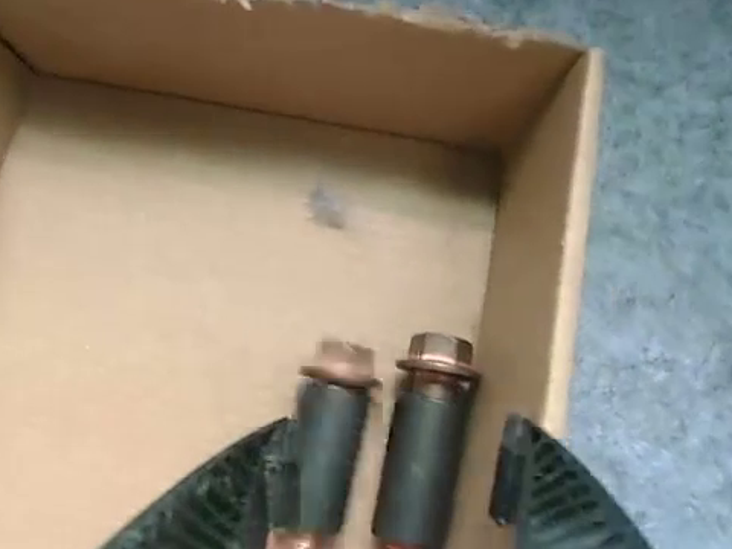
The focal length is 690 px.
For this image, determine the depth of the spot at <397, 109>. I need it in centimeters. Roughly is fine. roughly 18cm
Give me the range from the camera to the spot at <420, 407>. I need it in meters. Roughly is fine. roughly 0.16m
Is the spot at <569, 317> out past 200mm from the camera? nope
